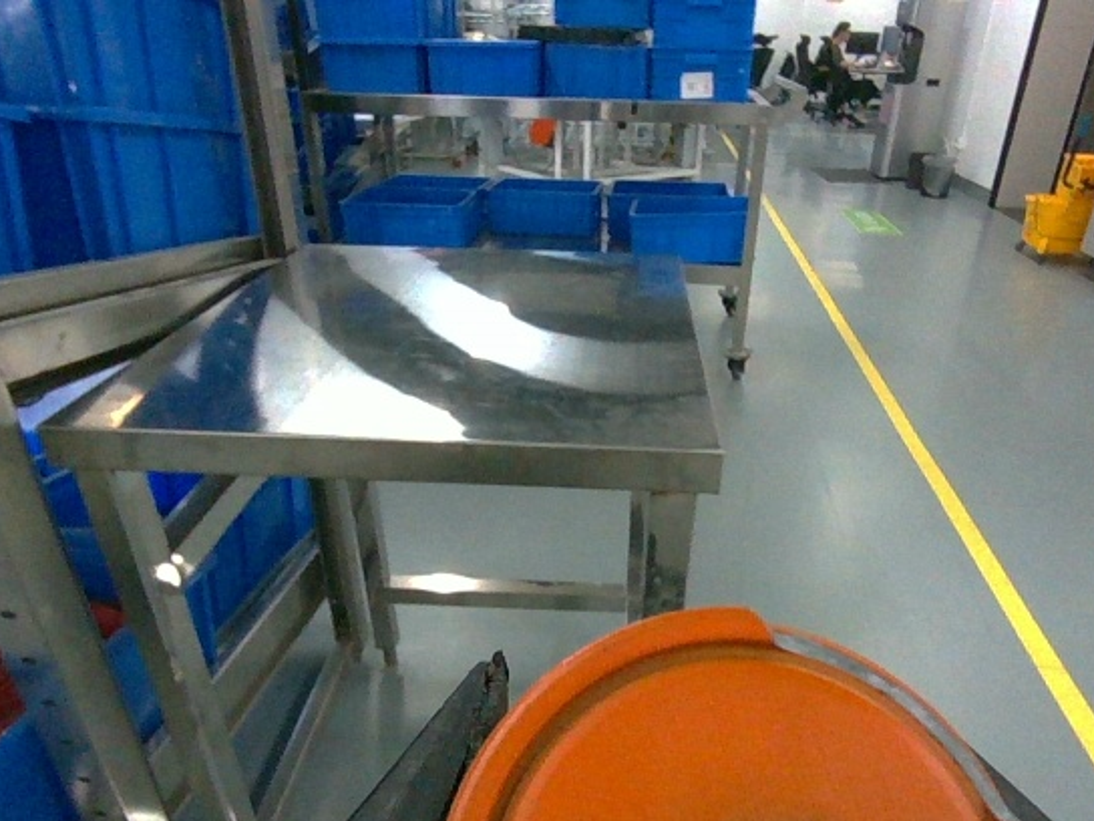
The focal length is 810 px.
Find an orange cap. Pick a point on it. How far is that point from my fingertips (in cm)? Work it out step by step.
Where the fingertips would meet: pixel (660, 684), depth ≈ 10.1 cm
Orange cap: pixel (735, 805), depth ≈ 6.3 cm
Ahead = object depth - fingertip depth = 6.3 - 10.1 = -3.8 cm
Right of the fingertips ≈ 0.2 cm
Down from the fingertips ≈ 0.1 cm
Distance = √(ahead² + right² + down²) = √((-3.8)² + 0.2² + 0.1²) = 3.8 cm
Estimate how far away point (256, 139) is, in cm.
105.6
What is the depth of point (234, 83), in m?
1.04
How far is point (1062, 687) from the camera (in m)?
1.56
